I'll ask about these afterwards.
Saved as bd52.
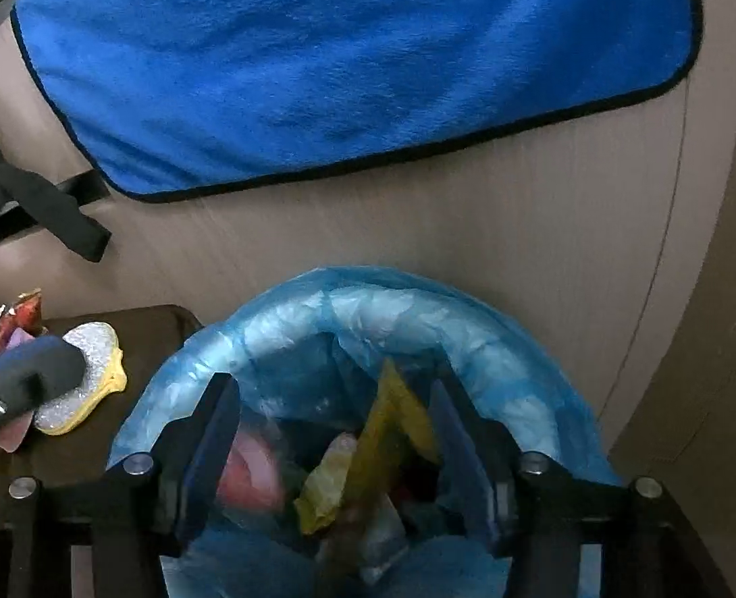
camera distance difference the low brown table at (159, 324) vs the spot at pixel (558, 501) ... 22.7 cm
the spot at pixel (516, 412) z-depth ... 17.5 cm
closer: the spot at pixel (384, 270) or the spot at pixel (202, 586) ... the spot at pixel (202, 586)
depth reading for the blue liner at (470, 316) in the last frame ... 21.5 cm
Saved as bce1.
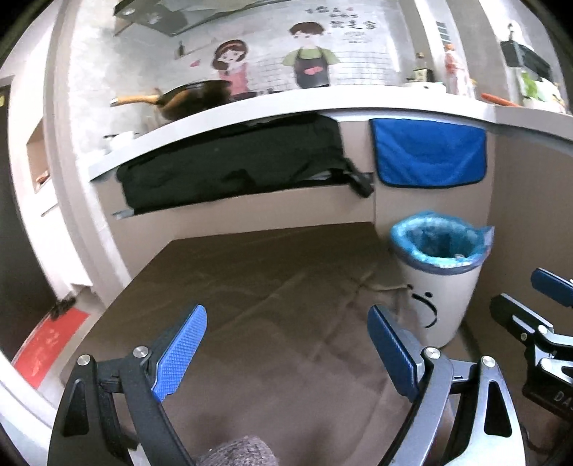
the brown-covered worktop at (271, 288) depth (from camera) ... 36.6 cm
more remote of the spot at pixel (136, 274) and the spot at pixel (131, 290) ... the spot at pixel (136, 274)
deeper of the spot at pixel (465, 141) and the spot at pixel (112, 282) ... the spot at pixel (112, 282)
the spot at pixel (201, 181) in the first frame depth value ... 20.7 cm
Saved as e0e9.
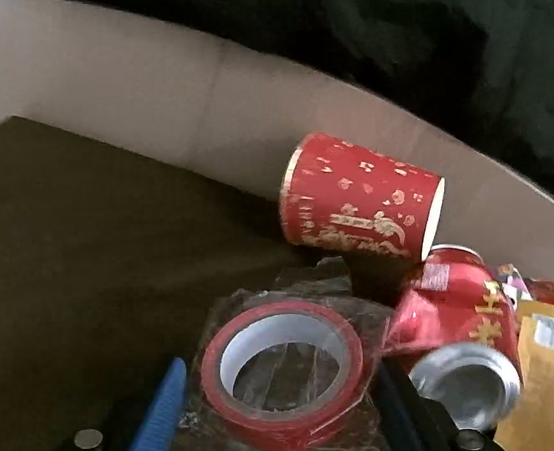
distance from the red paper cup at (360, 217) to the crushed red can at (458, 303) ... 7.5 cm
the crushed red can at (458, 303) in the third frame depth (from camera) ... 20.2 cm
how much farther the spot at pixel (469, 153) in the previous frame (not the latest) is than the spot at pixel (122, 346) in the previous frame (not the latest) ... 15.4 cm
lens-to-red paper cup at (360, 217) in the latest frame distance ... 20.9 cm
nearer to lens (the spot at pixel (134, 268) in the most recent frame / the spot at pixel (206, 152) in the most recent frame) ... the spot at pixel (134, 268) in the most recent frame
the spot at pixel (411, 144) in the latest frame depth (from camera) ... 24.9 cm
